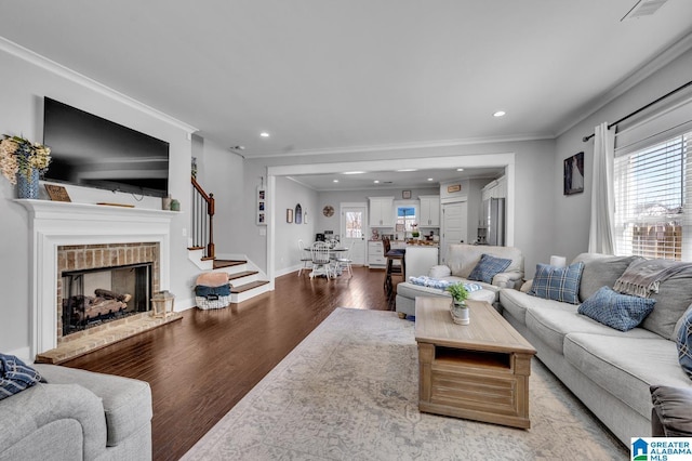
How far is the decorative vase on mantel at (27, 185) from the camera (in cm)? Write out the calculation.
Edge pixels: (32, 168), (31, 199)
Actual size ≈ 25.1 cm
Size in pixels = √((32 - 31)² + (199 - 168)²) = 31 px
Focal length ≈ 280 px
Depth = focal length × actual size / size in pixels = 280 × 25.1 / 31 = 226.7 cm
